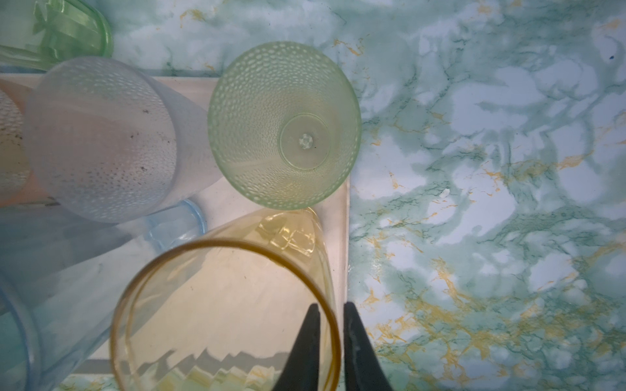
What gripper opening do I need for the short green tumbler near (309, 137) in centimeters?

Something like 7.5 cm.

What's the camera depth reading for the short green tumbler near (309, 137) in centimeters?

About 11.0 cm.

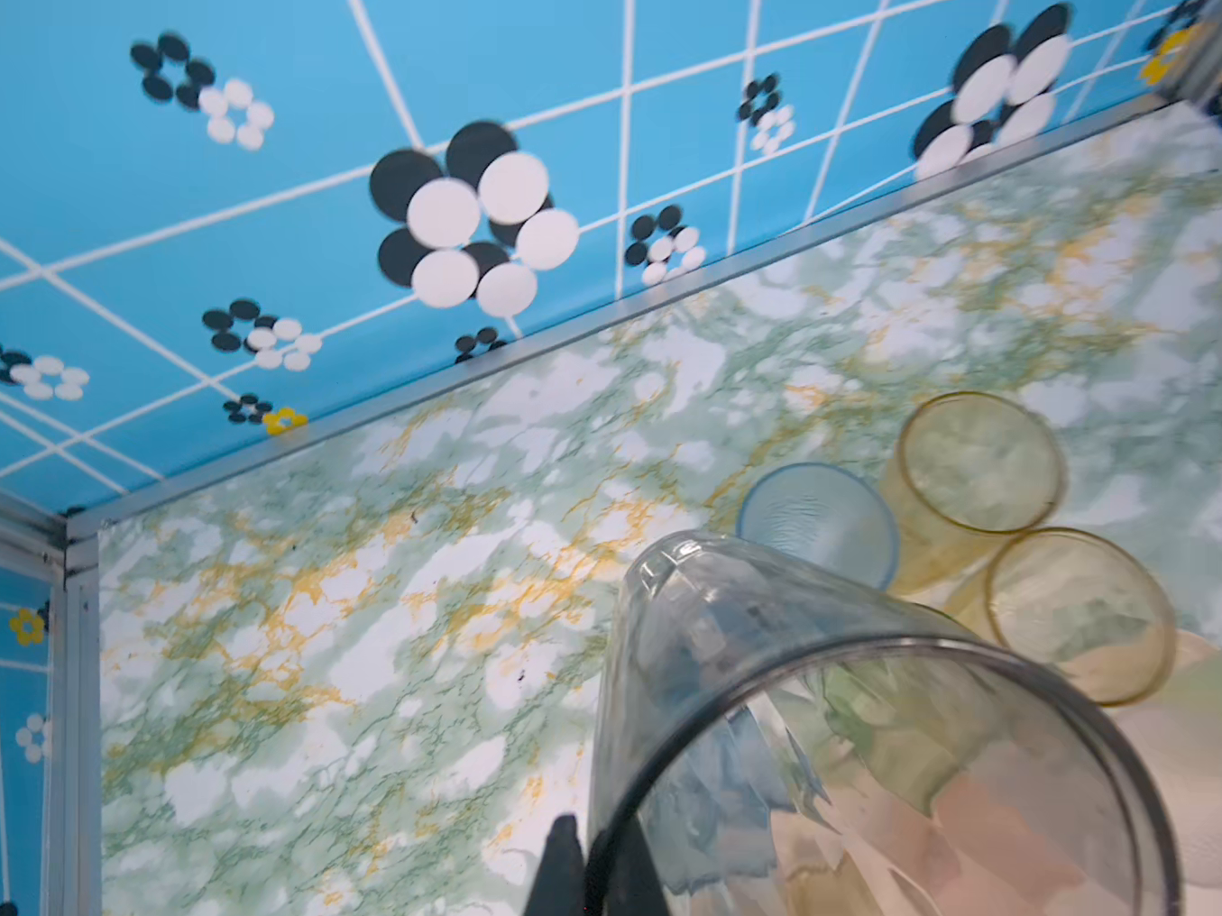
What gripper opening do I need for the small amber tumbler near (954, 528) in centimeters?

Something like 9.3 cm.

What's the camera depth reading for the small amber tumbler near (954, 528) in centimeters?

About 32.0 cm.

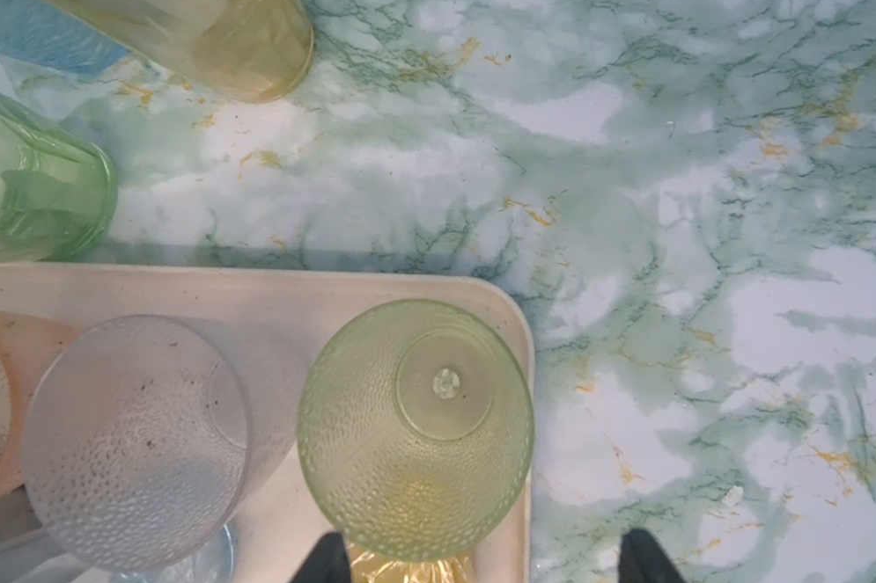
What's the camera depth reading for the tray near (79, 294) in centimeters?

About 29.7 cm.

